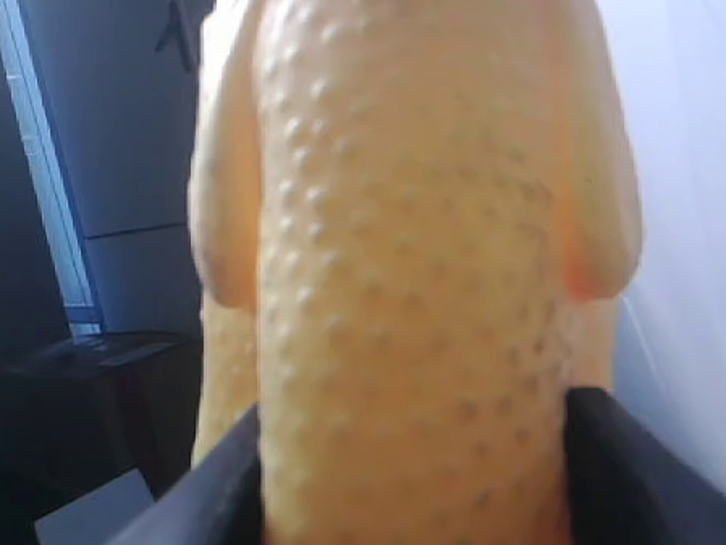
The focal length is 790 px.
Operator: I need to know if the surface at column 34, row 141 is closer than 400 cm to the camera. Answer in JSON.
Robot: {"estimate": true}
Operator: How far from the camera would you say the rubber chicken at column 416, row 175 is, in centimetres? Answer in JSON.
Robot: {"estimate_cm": 9}
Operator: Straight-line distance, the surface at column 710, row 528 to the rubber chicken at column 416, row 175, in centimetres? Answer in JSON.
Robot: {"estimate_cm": 5}
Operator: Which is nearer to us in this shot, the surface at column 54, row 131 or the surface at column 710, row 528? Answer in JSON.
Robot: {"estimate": "surface at column 710, row 528"}
